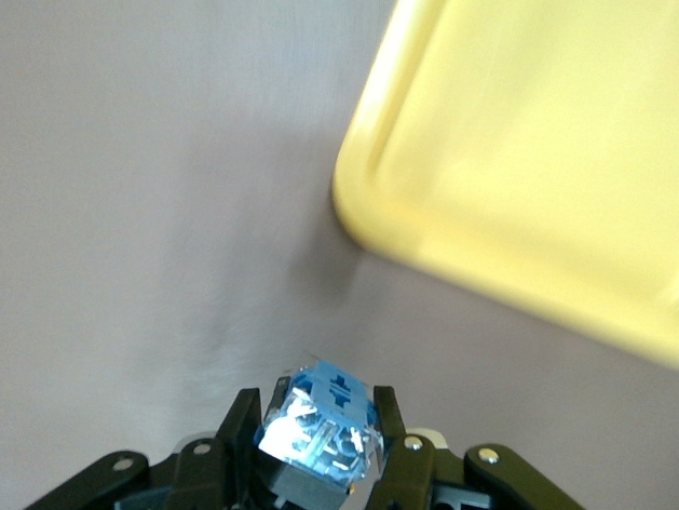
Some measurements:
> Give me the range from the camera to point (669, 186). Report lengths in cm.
24.0 centimetres.
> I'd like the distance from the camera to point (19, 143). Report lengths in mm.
218 millimetres.
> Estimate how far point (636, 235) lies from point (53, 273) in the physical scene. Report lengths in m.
0.343 metres.
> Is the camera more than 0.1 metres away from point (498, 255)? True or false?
True.
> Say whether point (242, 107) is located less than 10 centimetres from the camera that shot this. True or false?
False.
